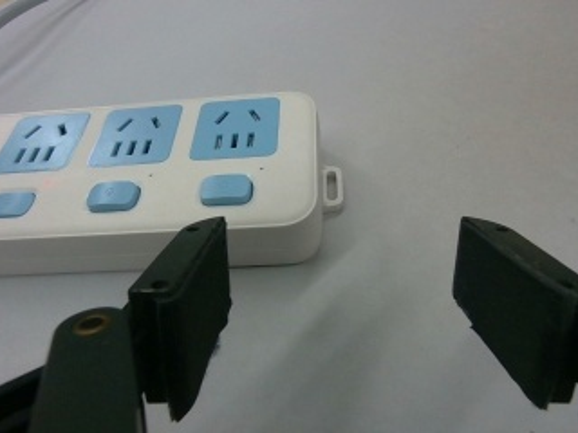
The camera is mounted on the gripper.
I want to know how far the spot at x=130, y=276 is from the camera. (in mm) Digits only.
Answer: 162
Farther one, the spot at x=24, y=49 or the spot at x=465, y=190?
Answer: spot at x=24, y=49
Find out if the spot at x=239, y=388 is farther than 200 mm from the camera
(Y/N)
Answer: N
